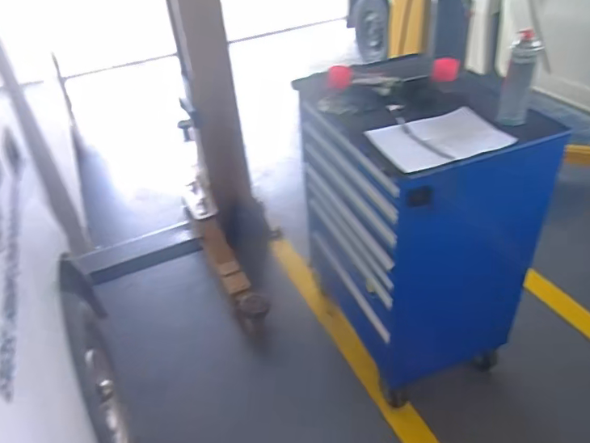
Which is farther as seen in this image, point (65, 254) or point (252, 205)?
point (252, 205)

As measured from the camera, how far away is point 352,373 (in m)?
1.74

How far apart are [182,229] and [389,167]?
5.366ft

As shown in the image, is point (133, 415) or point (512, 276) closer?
point (512, 276)

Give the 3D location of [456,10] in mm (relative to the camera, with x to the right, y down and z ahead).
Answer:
(720, -940, 2111)

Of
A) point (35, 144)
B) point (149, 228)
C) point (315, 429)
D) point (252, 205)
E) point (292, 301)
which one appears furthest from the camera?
point (149, 228)

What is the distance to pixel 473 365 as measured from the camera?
5.524 ft

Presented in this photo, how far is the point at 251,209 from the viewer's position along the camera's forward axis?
7.283 ft

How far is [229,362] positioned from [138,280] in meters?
0.66

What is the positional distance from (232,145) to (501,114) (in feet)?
3.94

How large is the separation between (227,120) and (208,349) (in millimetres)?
965

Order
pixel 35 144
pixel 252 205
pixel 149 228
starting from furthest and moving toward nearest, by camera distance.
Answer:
1. pixel 149 228
2. pixel 252 205
3. pixel 35 144

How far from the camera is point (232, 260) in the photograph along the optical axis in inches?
82.11

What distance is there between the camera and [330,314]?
1.99m

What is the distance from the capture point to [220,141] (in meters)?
2.11

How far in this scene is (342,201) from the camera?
1435mm

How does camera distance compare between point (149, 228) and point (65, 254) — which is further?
point (149, 228)

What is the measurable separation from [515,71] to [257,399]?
1.40 m

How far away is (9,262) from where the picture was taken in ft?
2.86

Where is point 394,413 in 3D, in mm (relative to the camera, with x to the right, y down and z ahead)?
(338, 651, 1603)

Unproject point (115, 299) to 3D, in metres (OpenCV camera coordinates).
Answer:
(-0.765, 0.333, 2.019)

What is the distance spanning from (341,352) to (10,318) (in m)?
1.24

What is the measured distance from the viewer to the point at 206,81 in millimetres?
1958
